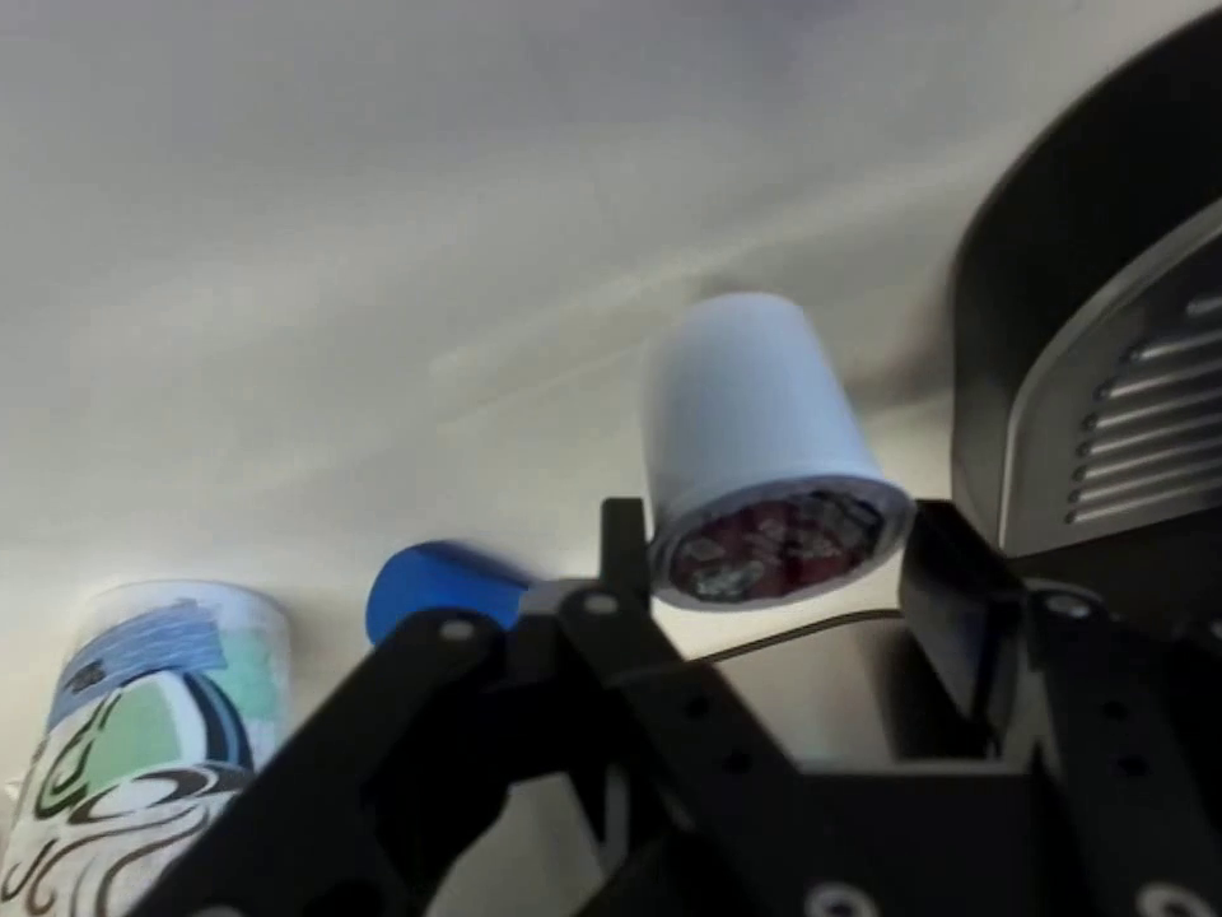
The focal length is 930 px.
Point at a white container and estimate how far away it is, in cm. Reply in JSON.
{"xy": [778, 507], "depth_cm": 16.0}
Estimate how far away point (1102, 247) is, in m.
0.157
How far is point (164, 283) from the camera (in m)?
0.176
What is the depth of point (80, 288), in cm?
17.4
